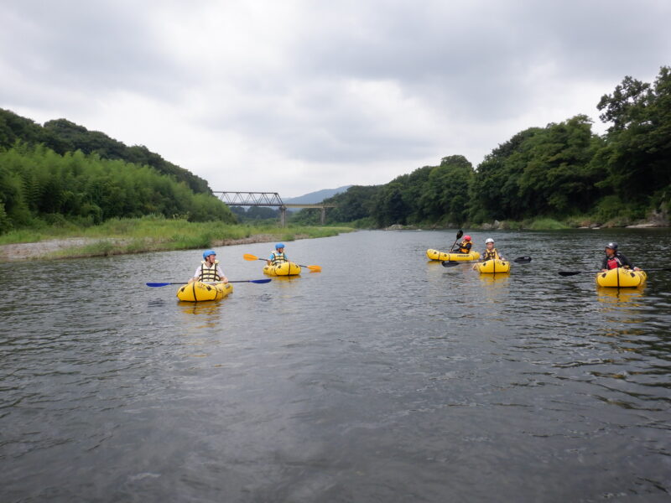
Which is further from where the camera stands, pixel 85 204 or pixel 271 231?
pixel 271 231

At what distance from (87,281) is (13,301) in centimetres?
393

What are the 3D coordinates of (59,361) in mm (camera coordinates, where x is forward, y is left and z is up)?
(7344, 4633, -1855)

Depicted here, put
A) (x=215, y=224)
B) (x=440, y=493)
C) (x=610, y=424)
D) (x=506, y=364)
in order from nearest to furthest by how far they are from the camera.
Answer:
(x=440, y=493) < (x=610, y=424) < (x=506, y=364) < (x=215, y=224)

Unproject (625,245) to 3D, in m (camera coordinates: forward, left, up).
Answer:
(25.17, -16.70, 0.36)

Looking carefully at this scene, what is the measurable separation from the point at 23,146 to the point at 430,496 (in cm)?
4609

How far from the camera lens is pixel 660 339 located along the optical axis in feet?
25.1

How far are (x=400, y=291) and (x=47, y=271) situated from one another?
52.8 ft

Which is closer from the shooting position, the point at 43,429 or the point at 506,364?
the point at 43,429

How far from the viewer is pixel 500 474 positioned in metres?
4.00

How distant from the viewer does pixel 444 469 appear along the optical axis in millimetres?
4105

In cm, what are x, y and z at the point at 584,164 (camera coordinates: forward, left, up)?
(5941, -3383, 1181)

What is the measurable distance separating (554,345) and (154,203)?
153 feet

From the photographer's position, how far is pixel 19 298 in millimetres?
13133

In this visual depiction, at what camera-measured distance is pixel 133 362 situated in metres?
7.32

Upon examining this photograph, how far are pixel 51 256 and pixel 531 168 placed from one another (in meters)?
61.5

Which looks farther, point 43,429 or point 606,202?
point 606,202

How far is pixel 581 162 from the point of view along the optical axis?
2359 inches

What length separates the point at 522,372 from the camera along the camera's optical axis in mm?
6363

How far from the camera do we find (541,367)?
6523mm

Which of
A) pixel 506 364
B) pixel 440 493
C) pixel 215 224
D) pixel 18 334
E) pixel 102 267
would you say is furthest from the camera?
pixel 215 224

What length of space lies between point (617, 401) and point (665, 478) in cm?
157

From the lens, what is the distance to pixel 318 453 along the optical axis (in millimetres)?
4434
